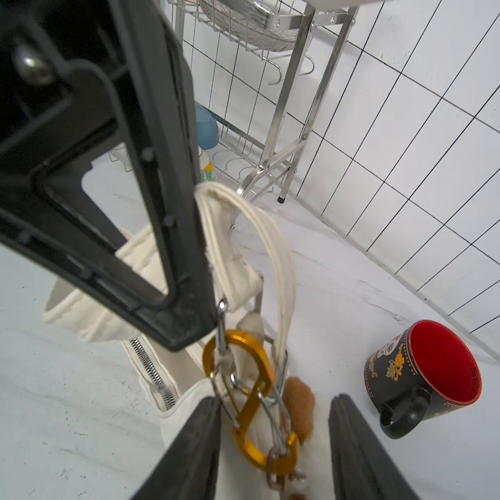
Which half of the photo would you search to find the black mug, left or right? right
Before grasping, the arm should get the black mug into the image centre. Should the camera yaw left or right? right
